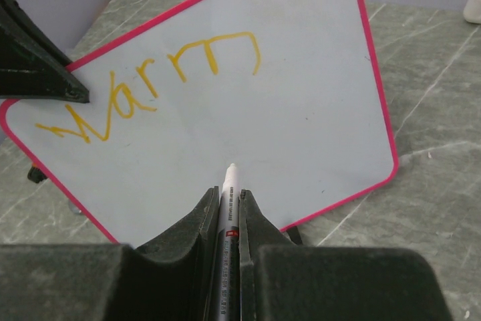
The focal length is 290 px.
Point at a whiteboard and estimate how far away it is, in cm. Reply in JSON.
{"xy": [237, 83], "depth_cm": 28.5}
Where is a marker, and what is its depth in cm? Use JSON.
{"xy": [223, 299], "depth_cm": 8.3}
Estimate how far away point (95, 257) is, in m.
0.033
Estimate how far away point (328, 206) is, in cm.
37.0
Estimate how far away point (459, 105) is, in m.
0.398
